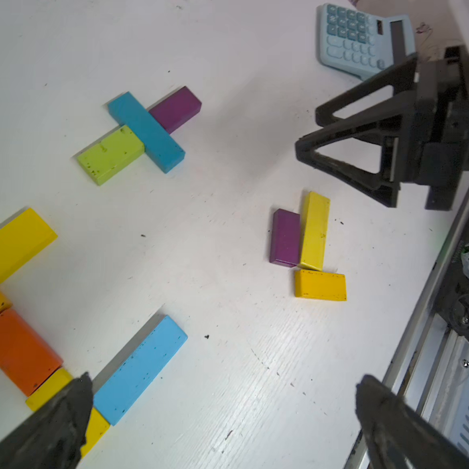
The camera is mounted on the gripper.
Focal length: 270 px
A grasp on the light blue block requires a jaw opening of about 2.7 centimetres.
